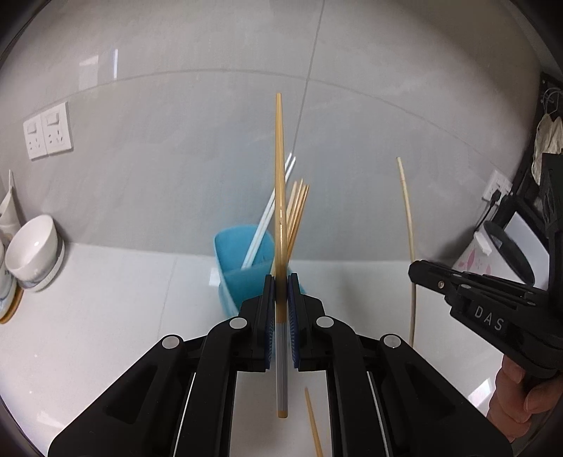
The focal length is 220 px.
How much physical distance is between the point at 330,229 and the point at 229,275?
0.213 metres

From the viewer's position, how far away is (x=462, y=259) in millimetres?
398

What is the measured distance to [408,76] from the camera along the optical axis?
0.683 feet

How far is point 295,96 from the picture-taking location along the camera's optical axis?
0.764 ft

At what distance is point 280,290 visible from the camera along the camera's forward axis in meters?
0.119

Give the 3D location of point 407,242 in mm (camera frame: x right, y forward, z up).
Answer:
(295, 435, -24)

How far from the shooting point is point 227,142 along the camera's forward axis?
0.266m

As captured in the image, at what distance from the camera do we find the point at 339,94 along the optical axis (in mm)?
233

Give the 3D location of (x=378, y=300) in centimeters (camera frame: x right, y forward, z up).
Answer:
(20.0, 39.0, -13.9)

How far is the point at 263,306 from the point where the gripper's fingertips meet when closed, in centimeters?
4.1

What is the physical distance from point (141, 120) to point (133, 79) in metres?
0.063

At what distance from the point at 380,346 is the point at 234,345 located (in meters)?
0.053

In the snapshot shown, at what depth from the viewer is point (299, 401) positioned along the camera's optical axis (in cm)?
23.4

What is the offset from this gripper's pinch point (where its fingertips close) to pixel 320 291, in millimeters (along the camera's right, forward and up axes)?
(76, 259, -77)

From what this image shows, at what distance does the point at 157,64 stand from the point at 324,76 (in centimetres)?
21.3

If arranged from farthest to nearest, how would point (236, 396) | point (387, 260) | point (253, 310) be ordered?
1. point (387, 260)
2. point (236, 396)
3. point (253, 310)

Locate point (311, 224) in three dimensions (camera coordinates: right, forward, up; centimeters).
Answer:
(5.6, 37.4, 1.3)

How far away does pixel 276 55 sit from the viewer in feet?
0.639

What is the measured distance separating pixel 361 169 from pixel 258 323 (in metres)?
0.298

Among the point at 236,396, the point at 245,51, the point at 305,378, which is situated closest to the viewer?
the point at 245,51

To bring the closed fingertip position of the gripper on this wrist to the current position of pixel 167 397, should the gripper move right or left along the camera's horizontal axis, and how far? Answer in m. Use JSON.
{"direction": "left", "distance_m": 0.033}

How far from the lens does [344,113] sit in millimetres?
251

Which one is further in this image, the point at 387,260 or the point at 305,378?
the point at 387,260

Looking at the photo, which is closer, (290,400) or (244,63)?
(244,63)

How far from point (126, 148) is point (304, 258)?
0.378 m

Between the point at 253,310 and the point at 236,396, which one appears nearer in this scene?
the point at 253,310

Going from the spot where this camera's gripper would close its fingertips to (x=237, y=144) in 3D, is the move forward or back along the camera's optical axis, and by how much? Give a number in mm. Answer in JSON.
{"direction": "forward", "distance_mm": 139}
